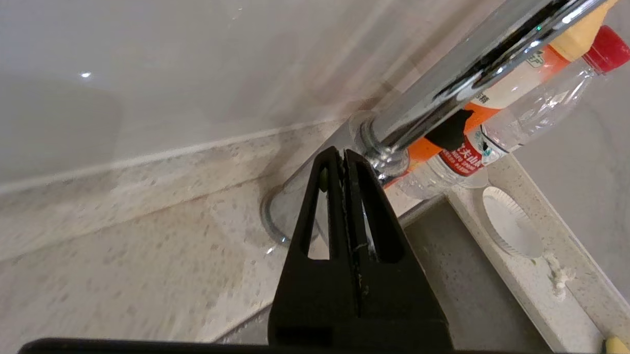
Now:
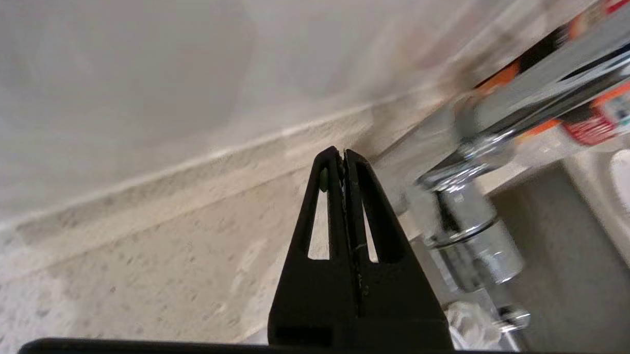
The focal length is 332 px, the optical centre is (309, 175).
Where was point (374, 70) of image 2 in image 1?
[280, 91]
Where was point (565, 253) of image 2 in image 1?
[458, 281]
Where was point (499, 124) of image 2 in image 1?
[389, 139]
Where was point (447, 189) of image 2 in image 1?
hidden
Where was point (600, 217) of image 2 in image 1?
[481, 244]
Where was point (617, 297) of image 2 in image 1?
[501, 317]
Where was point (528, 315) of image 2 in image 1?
hidden
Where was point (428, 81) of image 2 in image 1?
[330, 115]
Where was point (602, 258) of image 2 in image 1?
[487, 282]
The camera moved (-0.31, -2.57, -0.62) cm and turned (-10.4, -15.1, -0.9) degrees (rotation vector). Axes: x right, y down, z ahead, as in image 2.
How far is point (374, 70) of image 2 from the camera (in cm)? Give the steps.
Match in image 1: (280, 91)
Lens distortion: small
Without the rotation = (280, 91) rotated by (10.4, 15.1, 0.9) degrees = (371, 21)
Shift in y = 21 - 70 = -49 px
Pixels from centre = 21 - 175 = -154 px
Depth = (focal length * move down - pixels from centre * move ahead) / shift = (332 * (-2.57) - (-154) * (-0.62)) / (-49) = (-853.24 - 95.48) / (-49) = -948.72 / (-49) = 19.4 cm
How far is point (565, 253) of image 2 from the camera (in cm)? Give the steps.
Match in image 1: (458, 281)
Lens distortion: small
Without the rotation = (458, 281) rotated by (10.4, 15.1, 0.9) degrees = (568, 233)
Shift in y = 233 - 253 = -20 px
Pixels from centre = 233 - 175 = 58 px
Depth = (focal length * move down - pixels from centre * move ahead) / shift = (332 * (-2.57) - 58 * (-0.62)) / (-20) = (-853.24 - (-35.96)) / (-20) = -817.28 / (-20) = 40.9 cm
